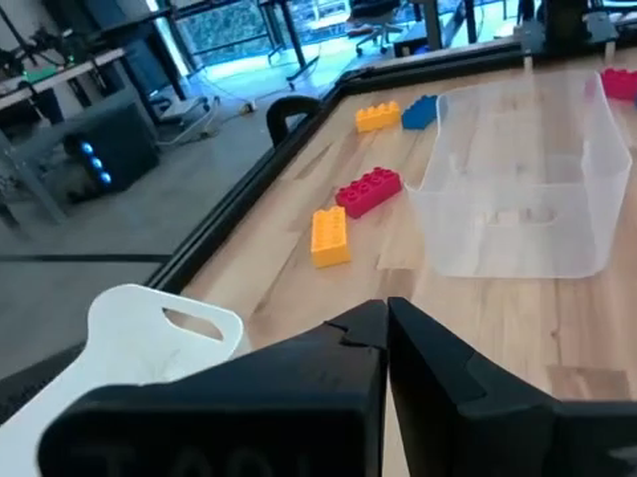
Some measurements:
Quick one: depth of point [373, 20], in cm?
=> 383.8
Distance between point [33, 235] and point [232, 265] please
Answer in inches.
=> 128.6
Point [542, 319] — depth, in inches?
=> 10.4
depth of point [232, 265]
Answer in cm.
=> 43.3
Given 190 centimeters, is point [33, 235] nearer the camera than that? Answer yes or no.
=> no
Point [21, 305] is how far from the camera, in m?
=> 2.320
